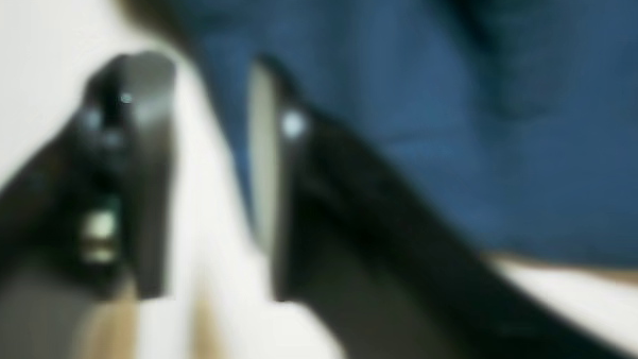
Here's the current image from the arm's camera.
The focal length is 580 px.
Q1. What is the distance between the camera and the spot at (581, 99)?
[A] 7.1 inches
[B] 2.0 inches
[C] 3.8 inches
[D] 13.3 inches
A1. A

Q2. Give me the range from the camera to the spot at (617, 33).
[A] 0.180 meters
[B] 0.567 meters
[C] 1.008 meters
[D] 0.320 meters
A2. A

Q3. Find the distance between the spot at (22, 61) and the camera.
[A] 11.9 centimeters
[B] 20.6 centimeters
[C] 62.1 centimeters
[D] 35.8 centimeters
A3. B

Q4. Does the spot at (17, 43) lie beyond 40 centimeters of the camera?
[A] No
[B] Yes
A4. A

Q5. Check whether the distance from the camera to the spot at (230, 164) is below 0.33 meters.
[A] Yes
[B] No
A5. A

